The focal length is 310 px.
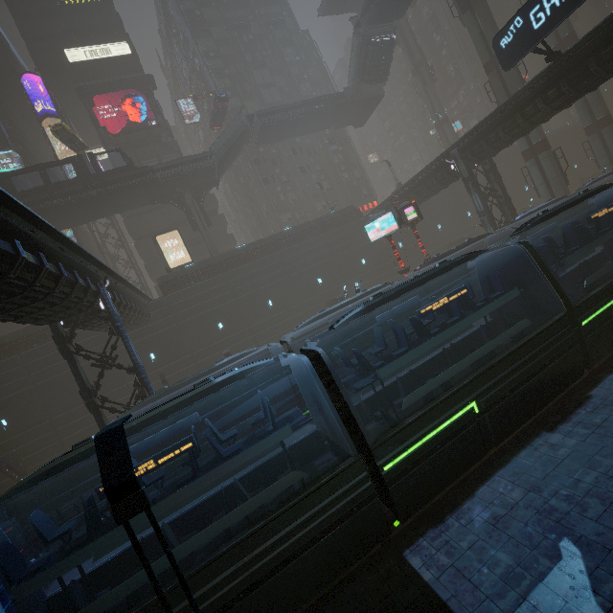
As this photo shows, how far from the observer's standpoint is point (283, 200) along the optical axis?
4438 cm

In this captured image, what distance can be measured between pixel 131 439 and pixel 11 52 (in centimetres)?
5127

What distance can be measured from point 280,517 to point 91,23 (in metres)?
59.9

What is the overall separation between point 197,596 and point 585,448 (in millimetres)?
9240

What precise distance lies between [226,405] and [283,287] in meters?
20.6

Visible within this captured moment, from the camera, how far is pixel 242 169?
155ft

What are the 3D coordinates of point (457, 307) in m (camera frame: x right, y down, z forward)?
(4.59, 0.04, 9.33)

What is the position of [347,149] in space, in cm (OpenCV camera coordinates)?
(664, -2556, 5003)

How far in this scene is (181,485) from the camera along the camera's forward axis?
6609 mm

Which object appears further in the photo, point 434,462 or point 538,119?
point 538,119

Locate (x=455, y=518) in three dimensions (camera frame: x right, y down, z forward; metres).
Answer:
(3.47, 4.95, 7.14)

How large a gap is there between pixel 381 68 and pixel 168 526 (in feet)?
147

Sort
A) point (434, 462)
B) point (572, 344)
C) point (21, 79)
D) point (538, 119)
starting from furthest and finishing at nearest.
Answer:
point (21, 79) → point (538, 119) → point (572, 344) → point (434, 462)

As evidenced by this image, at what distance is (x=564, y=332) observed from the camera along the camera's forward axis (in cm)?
973

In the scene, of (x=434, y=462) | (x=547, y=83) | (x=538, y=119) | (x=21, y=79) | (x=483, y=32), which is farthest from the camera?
(x=21, y=79)

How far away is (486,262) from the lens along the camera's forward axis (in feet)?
37.9

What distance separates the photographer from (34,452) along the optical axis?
81.8 ft

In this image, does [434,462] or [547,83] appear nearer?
[434,462]

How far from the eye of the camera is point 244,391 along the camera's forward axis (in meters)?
13.6

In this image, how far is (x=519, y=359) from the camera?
912 centimetres

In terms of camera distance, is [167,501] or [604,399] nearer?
[167,501]

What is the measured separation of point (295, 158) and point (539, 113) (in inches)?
1282

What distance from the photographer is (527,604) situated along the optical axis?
5.05 m
